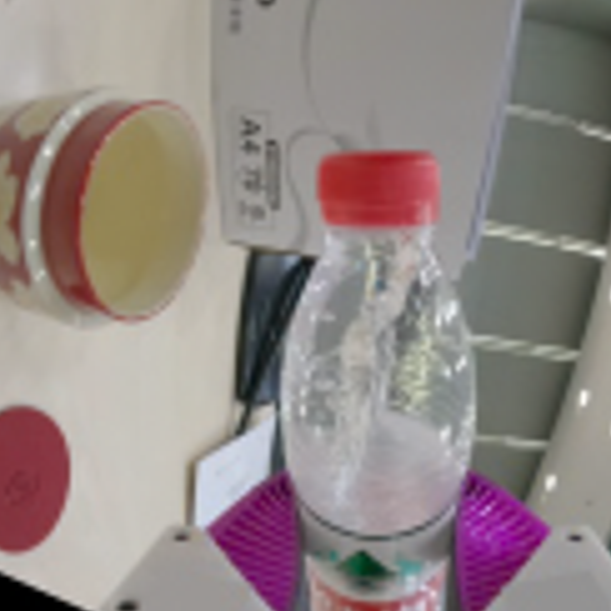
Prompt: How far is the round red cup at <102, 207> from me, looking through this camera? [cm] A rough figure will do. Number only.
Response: 12

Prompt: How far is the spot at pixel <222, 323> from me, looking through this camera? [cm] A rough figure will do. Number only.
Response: 44

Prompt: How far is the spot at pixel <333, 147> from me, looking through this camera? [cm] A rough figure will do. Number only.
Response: 31

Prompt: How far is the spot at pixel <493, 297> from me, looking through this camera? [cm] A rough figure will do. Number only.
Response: 479

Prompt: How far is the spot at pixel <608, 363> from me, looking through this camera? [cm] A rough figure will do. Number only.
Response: 368

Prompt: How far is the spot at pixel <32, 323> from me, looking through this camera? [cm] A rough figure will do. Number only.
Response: 20

